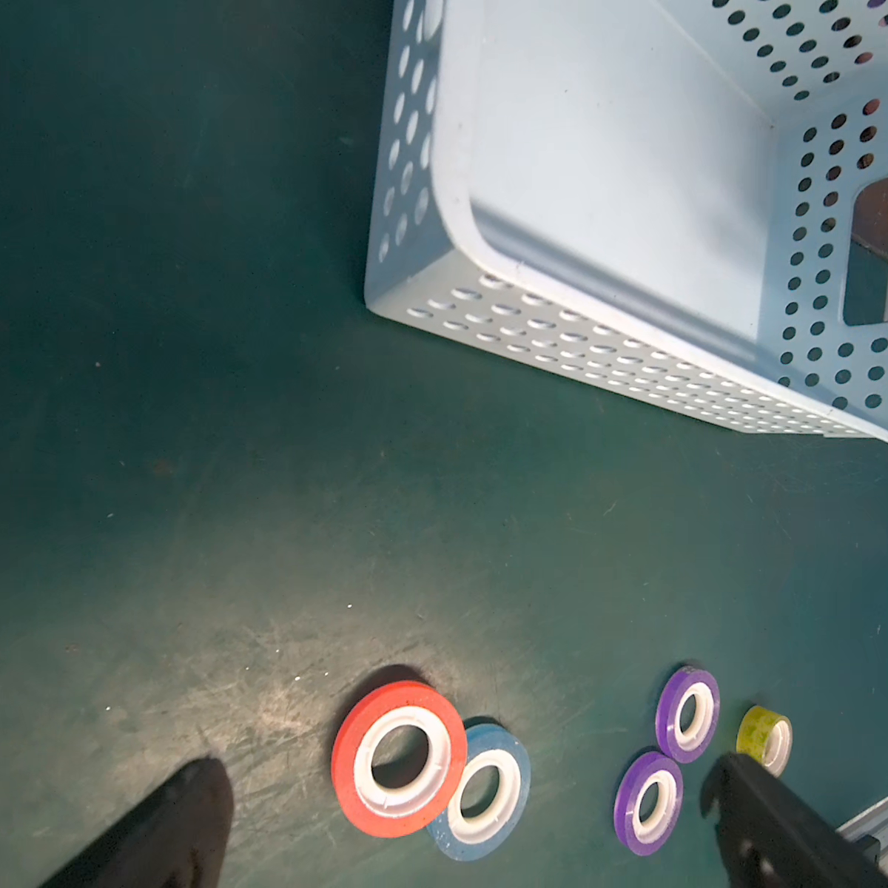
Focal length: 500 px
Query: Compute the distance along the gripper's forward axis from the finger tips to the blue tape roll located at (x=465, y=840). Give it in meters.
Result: 0.065 m
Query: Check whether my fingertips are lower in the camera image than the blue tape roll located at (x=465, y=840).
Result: no
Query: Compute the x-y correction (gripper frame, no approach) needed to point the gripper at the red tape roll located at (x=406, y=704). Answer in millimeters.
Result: left: 27 mm, down: 79 mm
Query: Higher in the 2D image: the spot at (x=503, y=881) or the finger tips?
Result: the finger tips
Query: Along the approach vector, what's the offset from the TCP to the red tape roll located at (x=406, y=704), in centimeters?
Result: 7.4 cm
